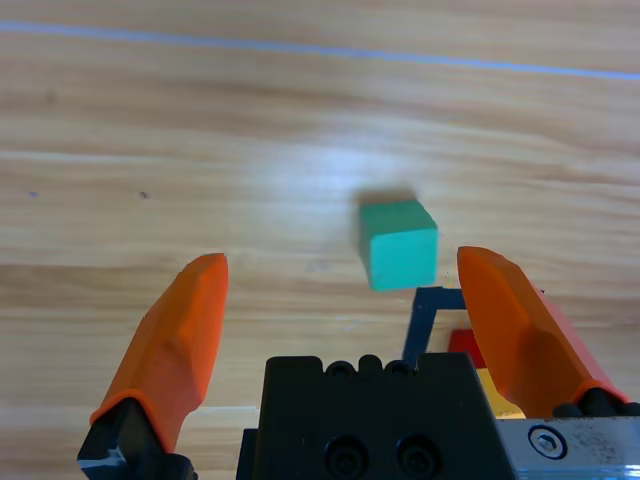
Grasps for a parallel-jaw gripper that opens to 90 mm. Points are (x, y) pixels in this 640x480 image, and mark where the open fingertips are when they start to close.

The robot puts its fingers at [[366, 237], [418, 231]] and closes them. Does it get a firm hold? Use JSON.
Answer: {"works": false, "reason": "too_narrow"}

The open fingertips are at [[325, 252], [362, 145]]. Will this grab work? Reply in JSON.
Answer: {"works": false, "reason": "slips"}

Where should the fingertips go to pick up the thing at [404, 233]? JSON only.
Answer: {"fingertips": [[340, 237], [444, 231]]}

